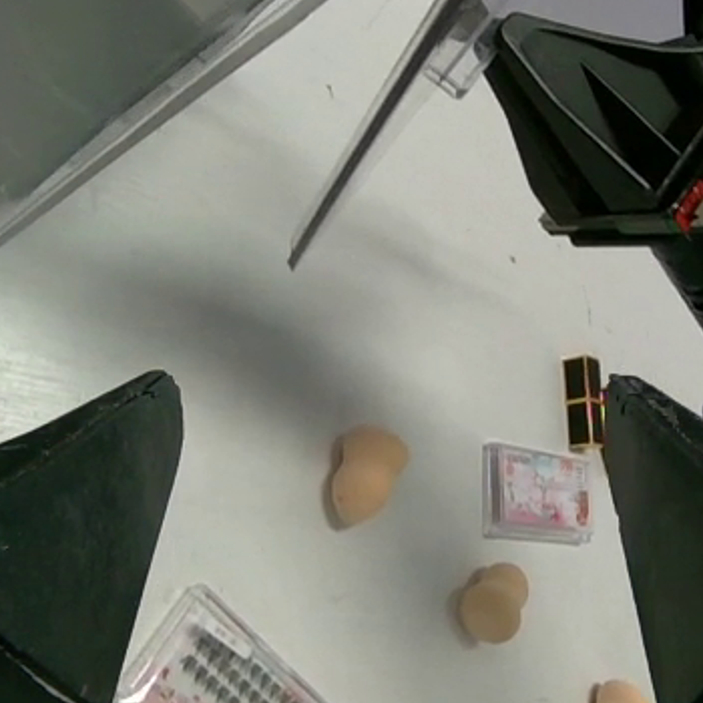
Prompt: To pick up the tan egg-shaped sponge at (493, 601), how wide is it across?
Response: 4.1 cm.

